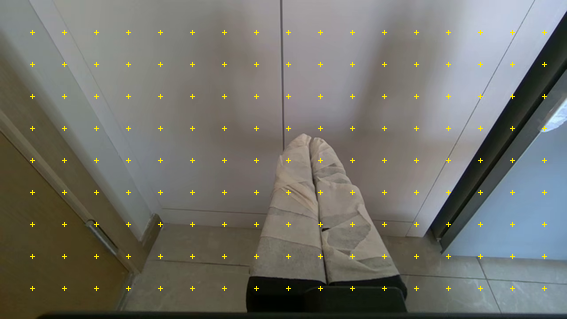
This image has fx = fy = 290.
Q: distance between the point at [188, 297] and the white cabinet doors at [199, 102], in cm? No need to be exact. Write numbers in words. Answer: sixty-three centimetres
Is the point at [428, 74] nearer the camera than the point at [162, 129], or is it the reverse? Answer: the point at [428, 74]
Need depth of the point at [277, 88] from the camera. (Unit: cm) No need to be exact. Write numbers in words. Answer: sixty-nine centimetres
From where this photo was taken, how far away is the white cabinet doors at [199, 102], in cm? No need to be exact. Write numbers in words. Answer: seventy-three centimetres
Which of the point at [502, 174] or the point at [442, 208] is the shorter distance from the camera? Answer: the point at [502, 174]
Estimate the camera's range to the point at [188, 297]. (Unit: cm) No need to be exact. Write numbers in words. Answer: ninety-five centimetres
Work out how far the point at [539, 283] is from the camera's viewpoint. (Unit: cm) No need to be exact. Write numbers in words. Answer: ninety-nine centimetres
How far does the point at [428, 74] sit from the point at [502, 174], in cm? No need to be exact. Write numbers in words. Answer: thirty-four centimetres
